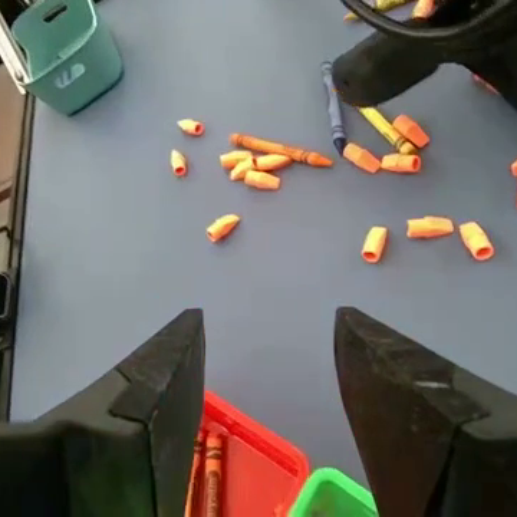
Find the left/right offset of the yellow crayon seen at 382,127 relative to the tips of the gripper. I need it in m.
0.093 m right, more or less.

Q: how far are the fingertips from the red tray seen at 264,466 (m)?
I'd put it at 0.169 m.

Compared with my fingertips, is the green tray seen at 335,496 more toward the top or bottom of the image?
The green tray seen at 335,496 is nearer the bottom of the image than the fingertips.

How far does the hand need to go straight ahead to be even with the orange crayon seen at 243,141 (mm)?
281 mm or so.

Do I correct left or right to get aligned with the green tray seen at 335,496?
Easy: right.

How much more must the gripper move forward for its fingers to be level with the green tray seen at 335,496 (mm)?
Estimated 47 mm.

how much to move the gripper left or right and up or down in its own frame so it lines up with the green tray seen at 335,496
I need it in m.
It's 0.033 m right and 0.101 m down.

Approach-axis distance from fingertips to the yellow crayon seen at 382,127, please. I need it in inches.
Around 9.0 in forward.

